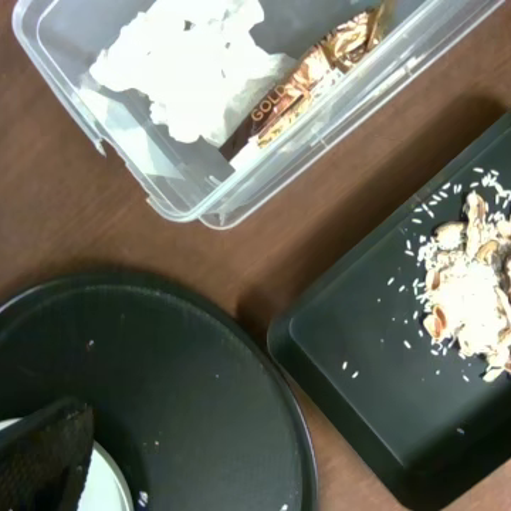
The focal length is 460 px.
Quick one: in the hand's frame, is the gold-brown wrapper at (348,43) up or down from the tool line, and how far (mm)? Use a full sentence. The up/down move of the end effector in its own frame that lines it up with the gold-brown wrapper at (348,43) is 72 mm up.
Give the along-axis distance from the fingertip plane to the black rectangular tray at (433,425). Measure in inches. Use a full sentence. Measured along the approach axis, the fingertips are short of the black rectangular tray at (433,425) by 8 in.
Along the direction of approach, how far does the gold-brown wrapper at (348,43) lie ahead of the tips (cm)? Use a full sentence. The approach depth from the fingertips to the gold-brown wrapper at (348,43) is about 30 cm.
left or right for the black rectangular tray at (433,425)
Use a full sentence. To grasp the black rectangular tray at (433,425), the jaws have to slide right.
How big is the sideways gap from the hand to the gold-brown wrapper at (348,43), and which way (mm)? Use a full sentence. Measured sideways from the fingers, the position of the gold-brown wrapper at (348,43) is 27 mm right.
